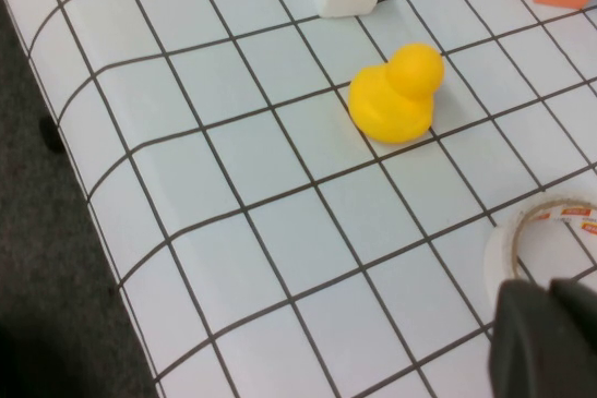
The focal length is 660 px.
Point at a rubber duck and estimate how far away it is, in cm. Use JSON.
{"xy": [397, 98], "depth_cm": 35.4}
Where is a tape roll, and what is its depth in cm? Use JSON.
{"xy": [561, 229], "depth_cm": 35.4}
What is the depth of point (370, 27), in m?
0.418
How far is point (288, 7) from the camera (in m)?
0.410
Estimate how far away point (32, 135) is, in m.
1.033
